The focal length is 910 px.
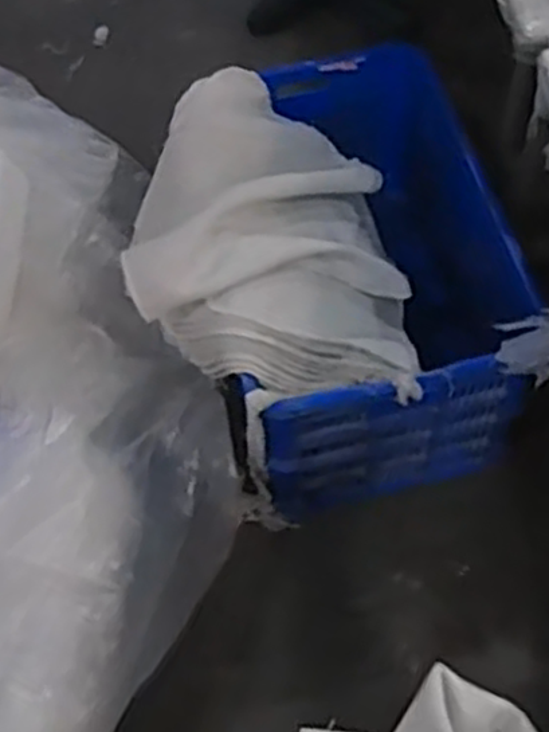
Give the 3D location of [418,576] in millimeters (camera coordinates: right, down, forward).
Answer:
(224, 325, 1475)

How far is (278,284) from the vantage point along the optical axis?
1214 mm

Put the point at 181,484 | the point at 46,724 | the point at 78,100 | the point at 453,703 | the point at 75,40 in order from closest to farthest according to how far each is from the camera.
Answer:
the point at 453,703, the point at 46,724, the point at 181,484, the point at 78,100, the point at 75,40

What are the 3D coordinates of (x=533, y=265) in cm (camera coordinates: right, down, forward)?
(38.3, -14.9, 134.0)

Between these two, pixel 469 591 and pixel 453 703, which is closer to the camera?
pixel 453 703

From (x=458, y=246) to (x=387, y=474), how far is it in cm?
43.1

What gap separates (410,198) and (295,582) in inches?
26.39

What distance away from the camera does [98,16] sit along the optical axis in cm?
208.1

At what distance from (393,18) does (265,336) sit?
95.3 cm

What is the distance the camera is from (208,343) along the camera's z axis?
1218 mm

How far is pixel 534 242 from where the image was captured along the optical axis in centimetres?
132.8

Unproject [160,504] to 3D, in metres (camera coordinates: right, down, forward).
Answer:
(-0.142, 0.170, 1.170)

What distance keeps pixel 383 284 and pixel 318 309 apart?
0.503ft

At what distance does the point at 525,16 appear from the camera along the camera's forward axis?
3.725 feet

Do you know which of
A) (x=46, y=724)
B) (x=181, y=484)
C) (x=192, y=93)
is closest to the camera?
(x=46, y=724)

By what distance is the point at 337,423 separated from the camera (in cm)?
123.8

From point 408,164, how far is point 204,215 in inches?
19.79

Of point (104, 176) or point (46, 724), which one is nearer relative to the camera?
point (46, 724)

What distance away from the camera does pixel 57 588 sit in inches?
40.43

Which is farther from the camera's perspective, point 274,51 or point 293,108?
point 274,51

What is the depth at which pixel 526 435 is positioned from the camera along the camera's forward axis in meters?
1.43

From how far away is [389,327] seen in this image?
1.33 m

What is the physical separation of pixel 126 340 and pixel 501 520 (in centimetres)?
63.7
